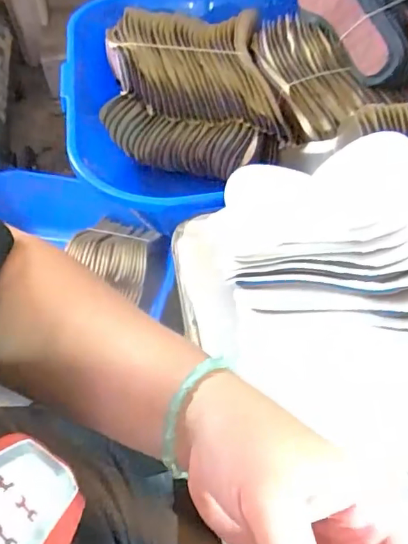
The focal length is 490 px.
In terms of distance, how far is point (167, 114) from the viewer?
72.3 cm

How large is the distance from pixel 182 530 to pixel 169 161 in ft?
1.638

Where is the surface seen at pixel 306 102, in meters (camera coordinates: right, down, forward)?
(0.157, -0.262, 0.735)

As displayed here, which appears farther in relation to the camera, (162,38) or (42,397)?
(162,38)

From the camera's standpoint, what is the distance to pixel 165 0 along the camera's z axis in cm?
87.1

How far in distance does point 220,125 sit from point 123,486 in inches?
20.10

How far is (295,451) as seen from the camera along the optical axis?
0.695 ft

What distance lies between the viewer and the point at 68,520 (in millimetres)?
237

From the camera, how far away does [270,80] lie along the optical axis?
28.88 inches

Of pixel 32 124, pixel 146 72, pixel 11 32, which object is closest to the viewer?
pixel 146 72

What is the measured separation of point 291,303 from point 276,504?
261 mm

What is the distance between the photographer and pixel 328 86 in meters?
0.737

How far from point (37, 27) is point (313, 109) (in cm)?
128.8

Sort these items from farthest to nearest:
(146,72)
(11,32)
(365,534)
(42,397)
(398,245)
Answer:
1. (11,32)
2. (146,72)
3. (398,245)
4. (42,397)
5. (365,534)

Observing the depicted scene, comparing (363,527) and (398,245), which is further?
(398,245)

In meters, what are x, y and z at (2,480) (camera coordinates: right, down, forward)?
(-0.081, 0.084, 0.210)

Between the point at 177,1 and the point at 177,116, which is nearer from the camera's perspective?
the point at 177,116

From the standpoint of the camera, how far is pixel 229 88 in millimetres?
713

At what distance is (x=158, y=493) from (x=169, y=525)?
0.087ft

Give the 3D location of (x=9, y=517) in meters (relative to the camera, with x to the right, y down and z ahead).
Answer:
(-0.082, 0.104, 0.223)

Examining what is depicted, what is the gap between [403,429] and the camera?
40.3cm

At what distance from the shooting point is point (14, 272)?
0.339 m

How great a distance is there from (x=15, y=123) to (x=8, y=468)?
182.9 centimetres
